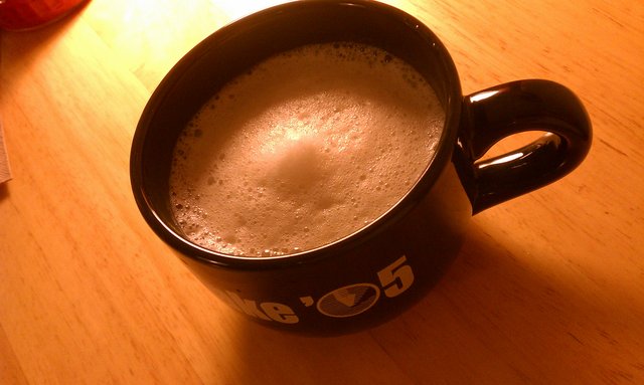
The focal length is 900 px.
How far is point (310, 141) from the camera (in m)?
0.322
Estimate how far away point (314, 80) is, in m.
0.344
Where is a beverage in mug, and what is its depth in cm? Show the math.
Position in the image: (303, 151)
Endpoints: (174, 213), (432, 88)
Size in the image = √((432 - 174)² + (213 - 88)²) = 287 px
Physical size ≈ 10.1 cm
Depth = focal length × physical size / size in the image = 900 × 10.1 / 287 = 31.7 cm
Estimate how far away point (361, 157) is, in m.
0.307
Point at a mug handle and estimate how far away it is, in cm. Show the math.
Position in the image: (515, 120)
Endpoints: (470, 183), (578, 99)
Size in the image = √((578 - 470)² + (183 - 99)²) = 137 px
Physical size ≈ 4.2 cm
Depth = focal length × physical size / size in the image = 900 × 4.2 / 137 = 27.6 cm
